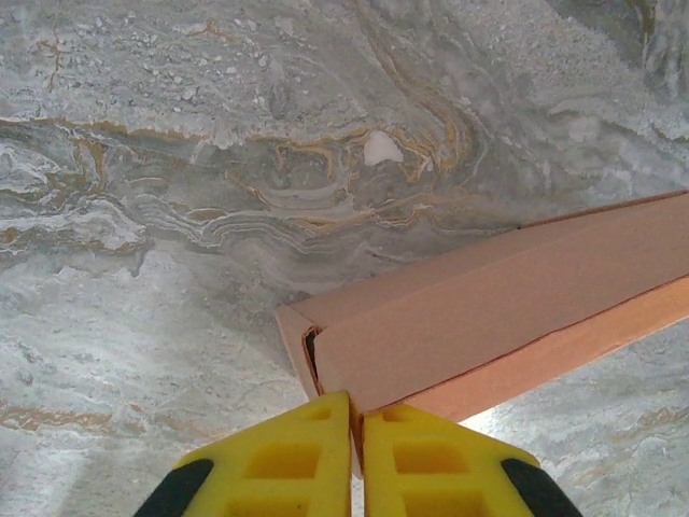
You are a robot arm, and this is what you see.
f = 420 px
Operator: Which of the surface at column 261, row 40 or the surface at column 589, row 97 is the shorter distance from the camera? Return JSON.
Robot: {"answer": "surface at column 261, row 40"}
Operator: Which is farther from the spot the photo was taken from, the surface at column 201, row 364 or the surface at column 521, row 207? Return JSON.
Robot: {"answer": "surface at column 521, row 207"}
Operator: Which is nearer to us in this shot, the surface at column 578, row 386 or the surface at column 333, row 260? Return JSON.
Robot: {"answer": "surface at column 333, row 260"}
